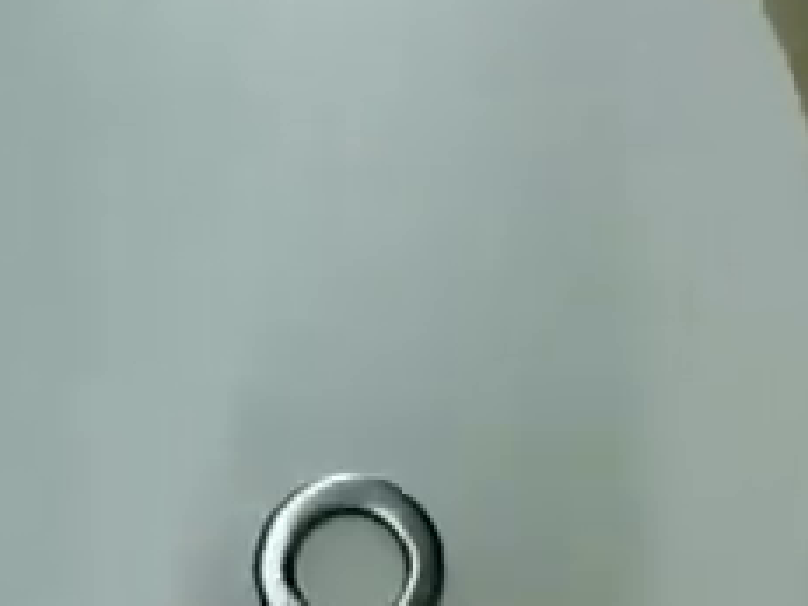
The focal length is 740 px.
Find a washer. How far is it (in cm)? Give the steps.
Pixel: (348, 492)
Edges: (257, 567), (442, 567)
Span in pixels = 442 - 257 = 185 px
Physical span ~ 3.5 cm
Depth = focal length * physical span / span in pixels = 740 * 3.5 / 185 = 14.0 cm
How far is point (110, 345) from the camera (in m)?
0.155
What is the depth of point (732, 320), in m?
0.164
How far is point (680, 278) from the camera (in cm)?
16.8
